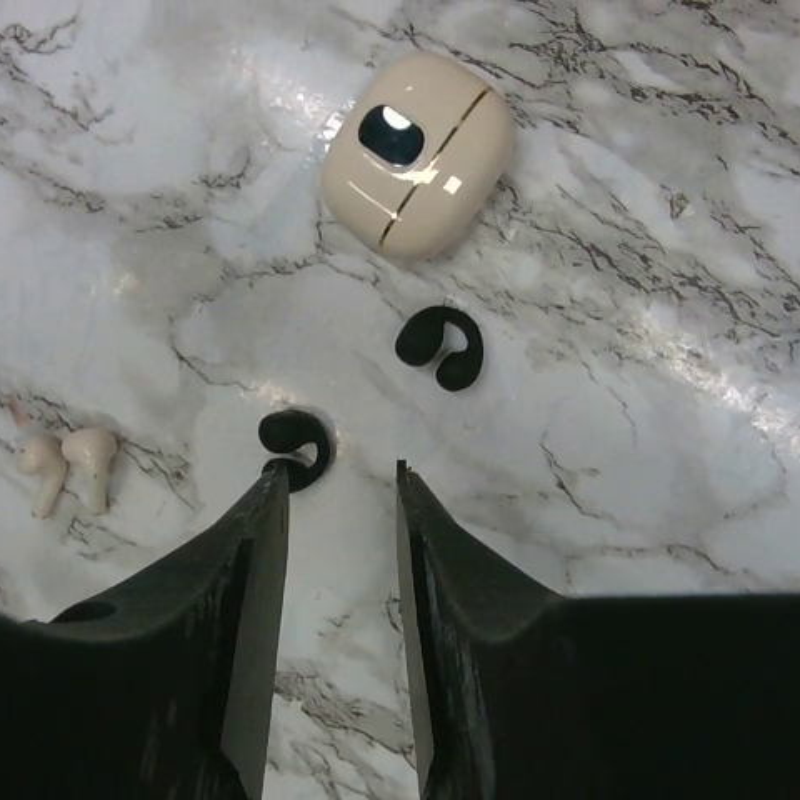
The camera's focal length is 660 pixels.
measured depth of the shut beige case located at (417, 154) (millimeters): 174
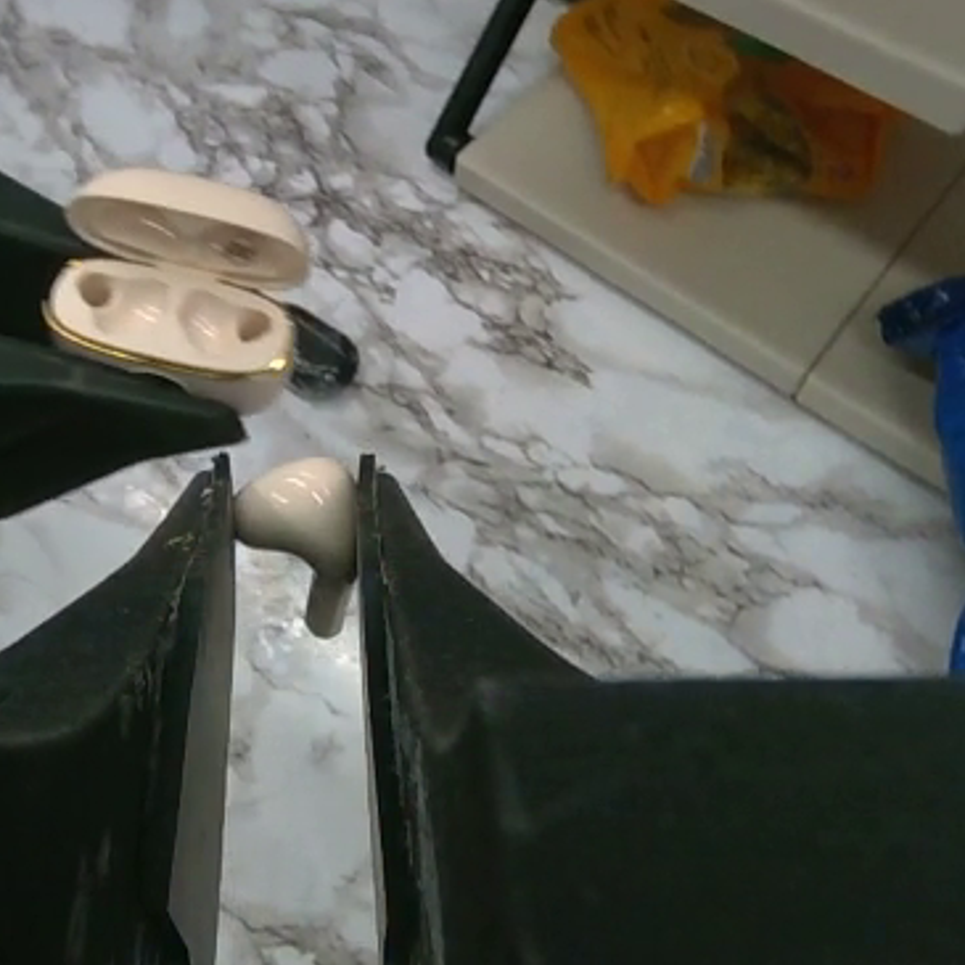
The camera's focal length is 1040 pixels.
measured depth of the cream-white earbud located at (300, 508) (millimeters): 129
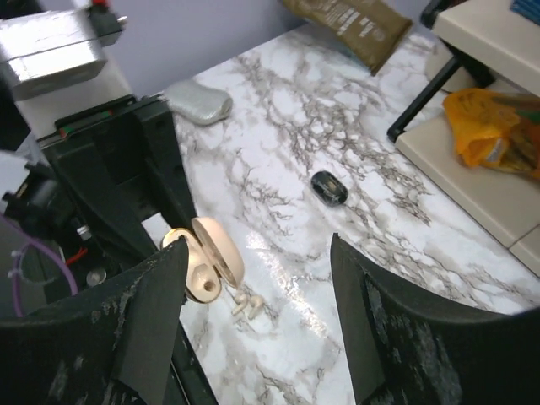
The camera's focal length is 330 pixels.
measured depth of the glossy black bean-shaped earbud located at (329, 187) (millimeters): 513
